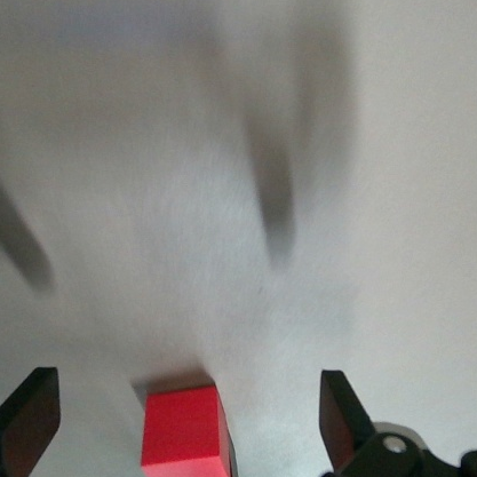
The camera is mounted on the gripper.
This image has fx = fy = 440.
Camera frame question: should the TCP go up or down to point at the red cube located at (185, 456)? Answer in JSON.

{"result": "down"}

How far off is the red cube located at (185, 456) from whoever took this picture (mm)? Answer in JSON.

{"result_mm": 192}

Could you work out how far sideways the hand has to go to line up with the red cube located at (185, 456) (mm)? Answer in JSON. Count right as positive.

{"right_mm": -4}

